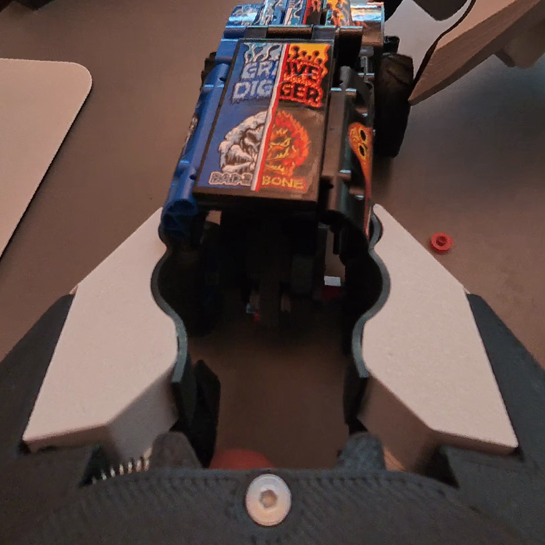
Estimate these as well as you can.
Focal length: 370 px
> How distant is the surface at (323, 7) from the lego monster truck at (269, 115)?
Approx. 3.5 in.
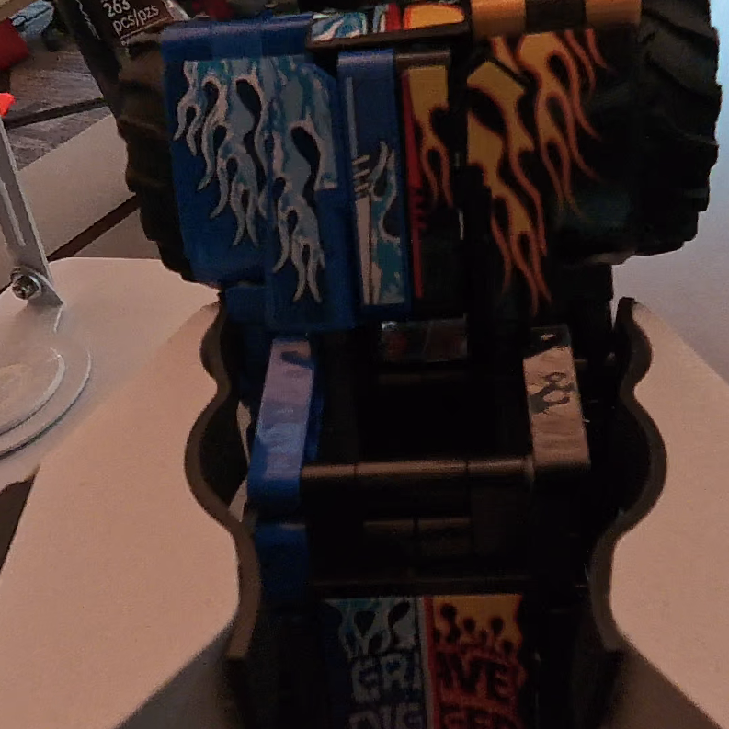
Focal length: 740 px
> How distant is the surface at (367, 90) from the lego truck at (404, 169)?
Approx. 0.5 in.
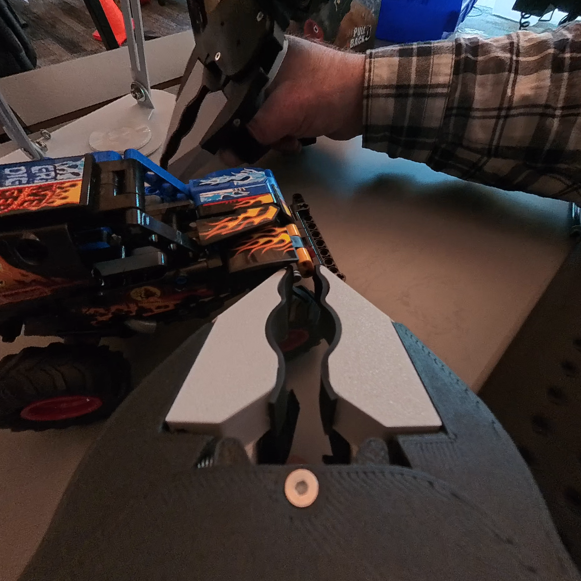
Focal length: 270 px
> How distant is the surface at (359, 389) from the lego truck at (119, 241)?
Approx. 4.2 in.
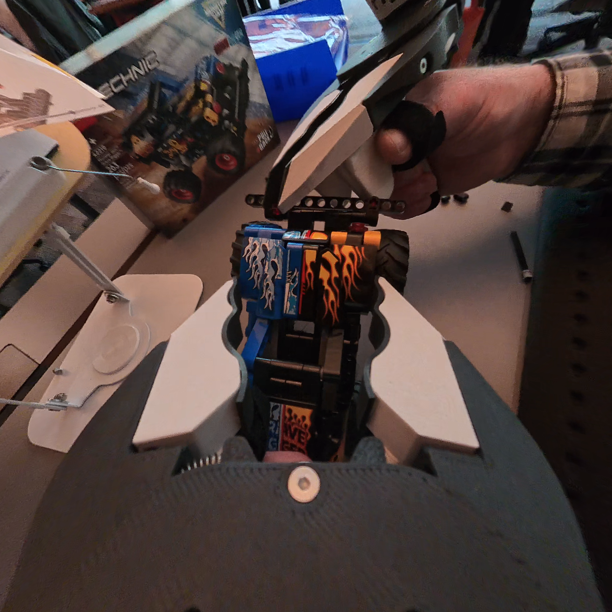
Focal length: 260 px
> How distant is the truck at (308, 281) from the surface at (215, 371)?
Approx. 2.7 in.
